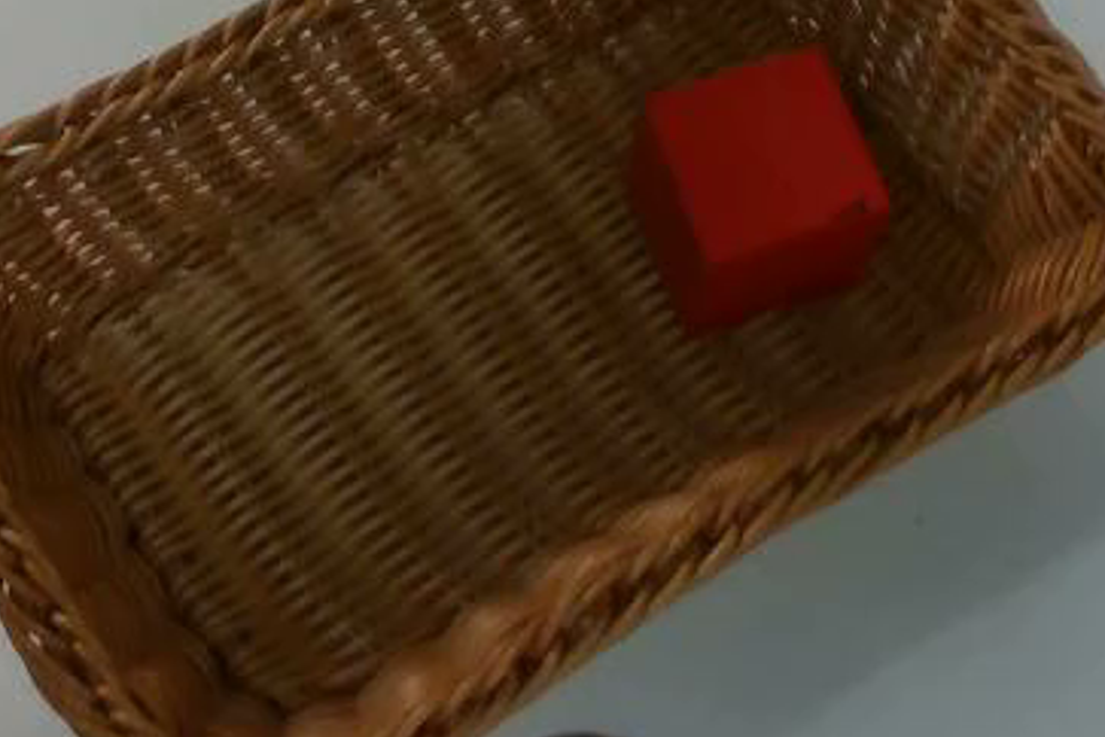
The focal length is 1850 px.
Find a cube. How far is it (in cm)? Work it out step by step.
Location: (765, 181)
Opposite edges: (719, 70), (796, 301)
Size in pixels = sqrt((796 - 719)**2 + (301 - 70)**2) = 243 px
True size ~ 6.7 cm
Distance = focal length * true size / size in pixels = 1850 * 6.7 / 243 = 51.0 cm
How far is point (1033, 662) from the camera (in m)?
0.488
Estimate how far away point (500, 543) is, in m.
0.489
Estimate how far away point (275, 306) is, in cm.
51.4
